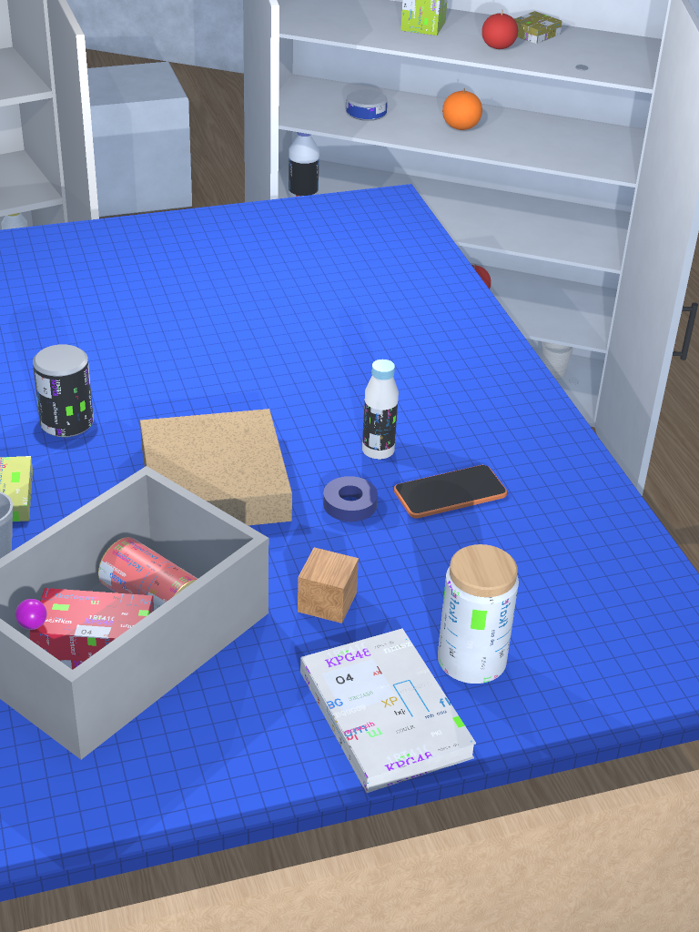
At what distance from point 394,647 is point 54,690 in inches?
15.44

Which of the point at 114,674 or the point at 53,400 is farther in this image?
the point at 53,400

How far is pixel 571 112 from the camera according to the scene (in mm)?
2972

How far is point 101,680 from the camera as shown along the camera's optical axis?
4.873ft

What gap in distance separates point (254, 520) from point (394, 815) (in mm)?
682

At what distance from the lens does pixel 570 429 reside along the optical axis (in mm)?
2023

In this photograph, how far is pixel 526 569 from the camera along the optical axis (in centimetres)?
178.5

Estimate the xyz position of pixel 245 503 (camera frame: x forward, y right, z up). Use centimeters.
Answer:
(180.6, -13.3, -4.8)

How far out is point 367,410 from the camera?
75.30 inches

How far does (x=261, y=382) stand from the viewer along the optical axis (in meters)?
2.085

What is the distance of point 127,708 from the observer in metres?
1.549

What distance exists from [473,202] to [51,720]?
186.3 cm

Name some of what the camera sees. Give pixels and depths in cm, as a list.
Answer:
- box (223, 461): 185.5 cm
- can (63, 390): 191.1 cm

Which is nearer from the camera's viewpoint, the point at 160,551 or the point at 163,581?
the point at 163,581

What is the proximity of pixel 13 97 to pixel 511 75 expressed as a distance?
1021 millimetres

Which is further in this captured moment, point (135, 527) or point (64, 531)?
point (135, 527)

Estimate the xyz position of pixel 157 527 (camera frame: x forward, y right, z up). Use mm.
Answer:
(1755, -238, -76)

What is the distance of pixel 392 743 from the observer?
1.521m
